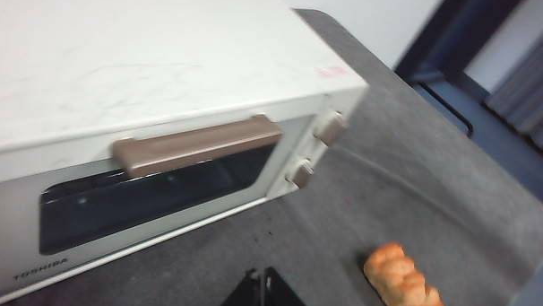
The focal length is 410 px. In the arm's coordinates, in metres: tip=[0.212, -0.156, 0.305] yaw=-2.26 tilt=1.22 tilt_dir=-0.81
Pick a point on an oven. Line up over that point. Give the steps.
Oven: at (148, 101)
Where the gripper would land: below the picture
Offset right in the picture ≈ -0.063 m
Offset up in the picture ≈ 0.172 m
Picture right, in the arm's axes = (cos(yaw), sin(yaw)) = (cos(-2.26), sin(-2.26)) = (-0.636, -0.772)
Picture up, in the arm's axes = (-sin(yaw), cos(yaw)) = (0.772, -0.636)
Move = offset right × picture right + offset up × picture up = -0.063 × (-0.636, -0.772) + 0.172 × (0.772, -0.636) = (0.173, -0.061) m
Target = tip + move = (0.212, -0.156) + (0.173, -0.061) = (0.385, -0.217) m
Distance to move = √(0.173² + (-0.061)²) = 0.183 m
Lined up already (within 0.02 m)? 0.183 ≥ 0.02, so no
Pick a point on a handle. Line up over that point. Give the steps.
Handle: at (198, 144)
Where the gripper would land: below the picture
Offset right in the picture ≈ -0.023 m
Offset up in the picture ≈ 0.159 m
Picture right, in the arm's axes = (cos(yaw), sin(yaw)) = (cos(-2.26), sin(-2.26)) = (-0.636, -0.772)
Picture up, in the arm's axes = (-sin(yaw), cos(yaw)) = (0.772, -0.636)
Move = offset right × picture right + offset up × picture up = -0.023 × (-0.636, -0.772) + 0.159 × (0.772, -0.636) = (0.137, -0.083) m
Target = tip + move = (0.212, -0.156) + (0.137, -0.083) = (0.349, -0.239) m
Distance to move = √(0.137² + (-0.083)²) = 0.160 m
Lined up already (within 0.02 m)? 0.160 ≥ 0.02, so no
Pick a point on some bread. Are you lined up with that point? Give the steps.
Bread: at (404, 286)
Where the gripper would land: below the picture
Offset right in the picture ≈ 0.255 m
Offset up in the picture ≈ 0.206 m
Picture right, in the arm's axes = (cos(yaw), sin(yaw)) = (cos(-2.26), sin(-2.26)) = (-0.636, -0.772)
Picture up, in the arm's axes = (-sin(yaw), cos(yaw)) = (0.772, -0.636)
Move = offset right × picture right + offset up × picture up = 0.255 × (-0.636, -0.772) + 0.206 × (0.772, -0.636) = (-0.003, -0.328) m
Target = tip + move = (0.212, -0.156) + (-0.003, -0.328) = (0.209, -0.484) m
Distance to move = √((-0.003)² + (-0.328)²) = 0.328 m
Lined up (within 0.02 m)? 0.328 ≥ 0.02, so no
